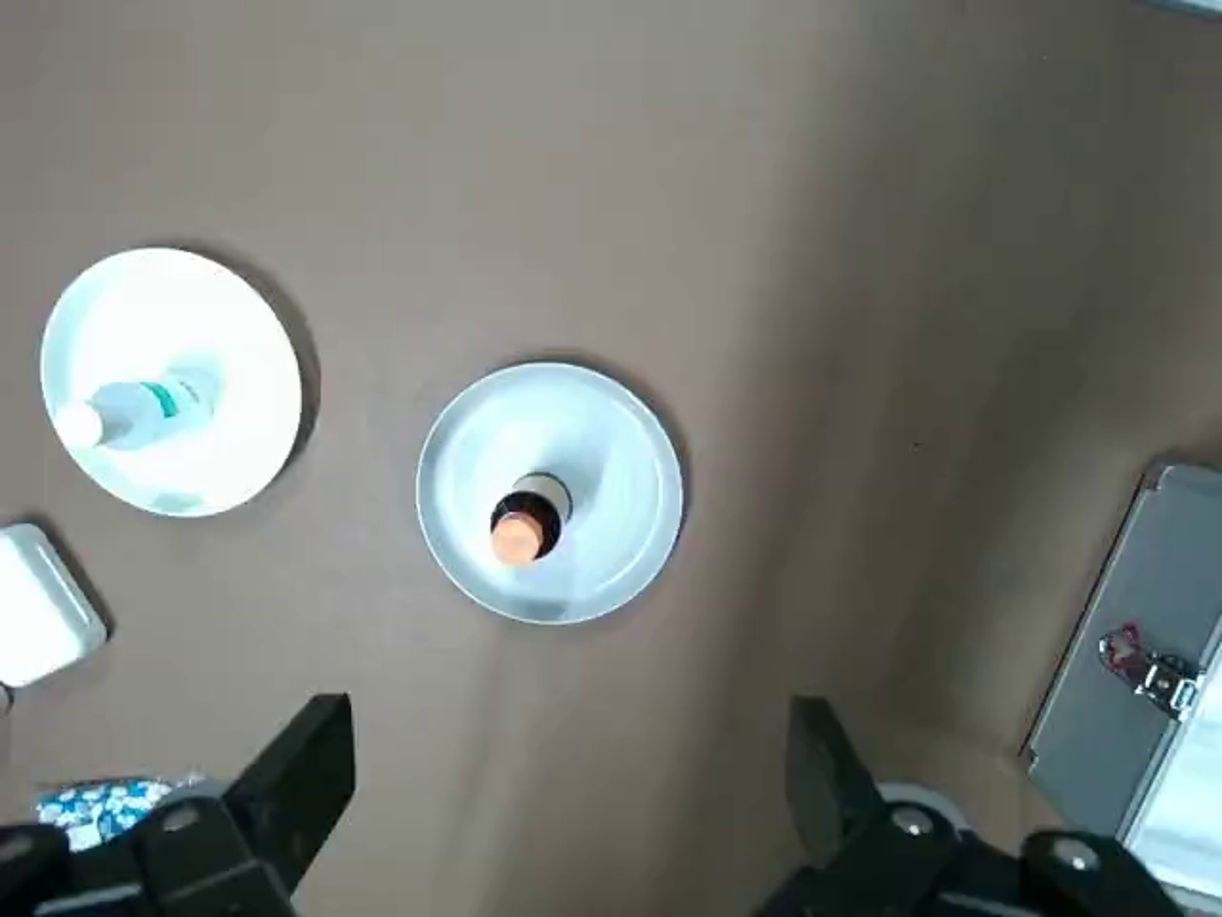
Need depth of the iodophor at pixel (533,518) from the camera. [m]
Around 0.438 m.
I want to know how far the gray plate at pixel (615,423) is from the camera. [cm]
Around 51.1 cm.
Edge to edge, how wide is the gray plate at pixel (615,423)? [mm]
Around 186 mm.
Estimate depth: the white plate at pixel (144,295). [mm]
Around 503 mm.
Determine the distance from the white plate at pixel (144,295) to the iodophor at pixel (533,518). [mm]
Around 319 mm.
